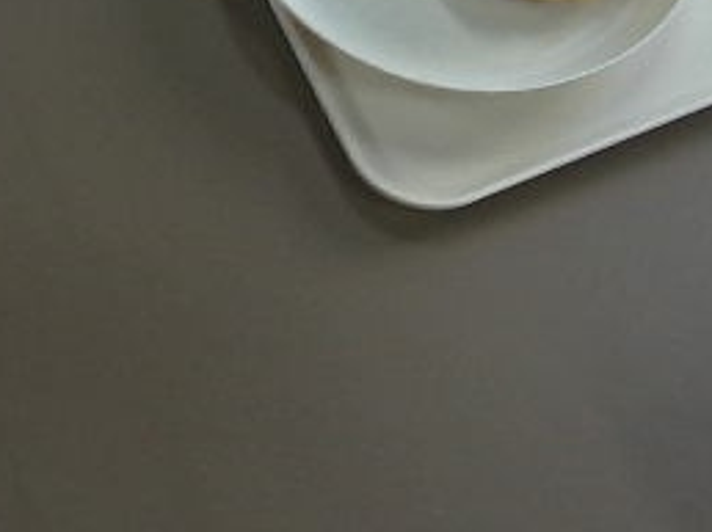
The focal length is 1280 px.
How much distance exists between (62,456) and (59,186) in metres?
0.10

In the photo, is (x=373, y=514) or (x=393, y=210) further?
(x=393, y=210)

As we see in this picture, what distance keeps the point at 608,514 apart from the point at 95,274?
205mm

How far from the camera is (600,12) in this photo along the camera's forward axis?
0.53 meters

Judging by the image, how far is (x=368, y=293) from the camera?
1.594ft

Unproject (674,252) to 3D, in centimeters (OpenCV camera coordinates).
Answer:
(12.4, -0.6, 50.7)

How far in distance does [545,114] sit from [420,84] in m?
0.06

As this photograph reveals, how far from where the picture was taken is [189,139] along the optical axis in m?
0.49

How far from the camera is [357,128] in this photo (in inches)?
19.75

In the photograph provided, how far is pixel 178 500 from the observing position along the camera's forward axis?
1.492ft

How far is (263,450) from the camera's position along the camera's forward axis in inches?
18.26

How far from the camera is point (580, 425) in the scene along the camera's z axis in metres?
0.48

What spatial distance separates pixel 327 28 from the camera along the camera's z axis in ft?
1.65

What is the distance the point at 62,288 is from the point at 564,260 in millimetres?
191

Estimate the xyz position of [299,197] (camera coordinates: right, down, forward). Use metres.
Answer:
(-0.022, -0.027, 0.493)

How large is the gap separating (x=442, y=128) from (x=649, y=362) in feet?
0.39

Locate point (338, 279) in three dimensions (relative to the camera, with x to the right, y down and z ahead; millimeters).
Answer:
(-7, 5, 486)

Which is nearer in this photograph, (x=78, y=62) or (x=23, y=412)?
(x=23, y=412)

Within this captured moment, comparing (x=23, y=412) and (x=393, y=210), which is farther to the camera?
(x=393, y=210)

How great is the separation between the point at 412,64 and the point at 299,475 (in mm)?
167

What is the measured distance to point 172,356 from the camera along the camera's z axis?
47.0cm
